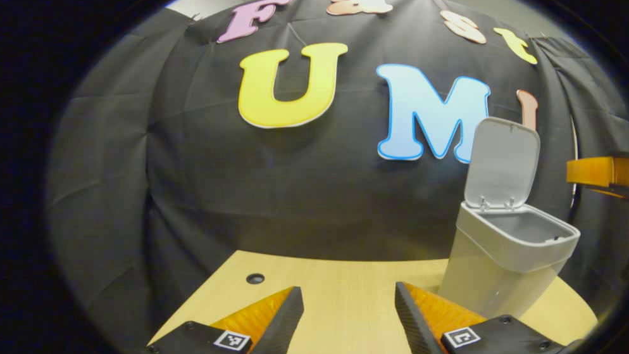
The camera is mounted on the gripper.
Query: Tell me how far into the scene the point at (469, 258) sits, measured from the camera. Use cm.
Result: approximately 24.1 cm
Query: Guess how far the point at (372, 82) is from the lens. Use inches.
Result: approximately 20.1 in
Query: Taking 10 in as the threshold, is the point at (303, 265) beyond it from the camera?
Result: yes
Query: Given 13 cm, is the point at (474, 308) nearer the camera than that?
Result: no
